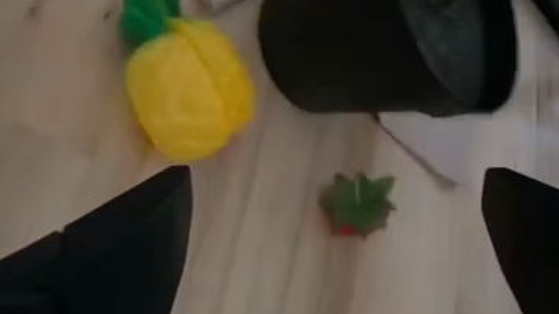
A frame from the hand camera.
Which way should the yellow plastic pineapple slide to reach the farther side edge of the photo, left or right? Right.
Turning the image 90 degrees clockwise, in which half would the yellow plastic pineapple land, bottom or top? Top.
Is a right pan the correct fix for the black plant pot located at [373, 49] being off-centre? Yes.
